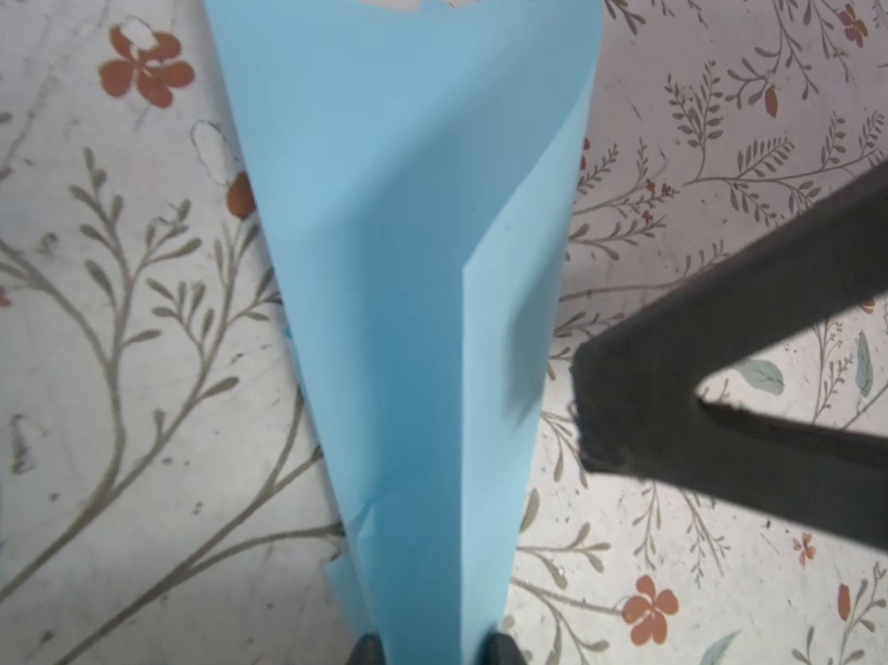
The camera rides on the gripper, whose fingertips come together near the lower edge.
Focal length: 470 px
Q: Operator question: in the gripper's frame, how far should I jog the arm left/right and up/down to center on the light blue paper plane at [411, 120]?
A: Left: 0.4 cm, up: 9.2 cm.
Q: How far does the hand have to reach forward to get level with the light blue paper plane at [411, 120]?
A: About 6.7 cm.
